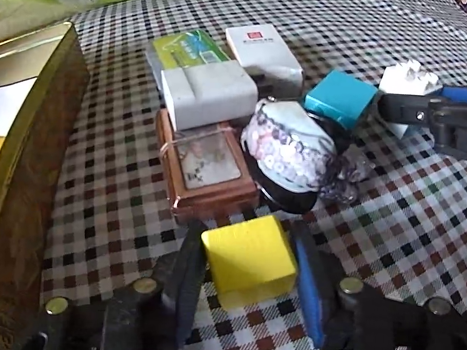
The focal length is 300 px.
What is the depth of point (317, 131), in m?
0.119
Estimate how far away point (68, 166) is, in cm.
16.4
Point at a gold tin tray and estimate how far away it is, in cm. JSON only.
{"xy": [6, 242], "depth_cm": 9.4}
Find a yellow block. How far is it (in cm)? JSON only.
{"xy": [250, 255], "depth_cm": 9.8}
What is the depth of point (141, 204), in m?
0.148
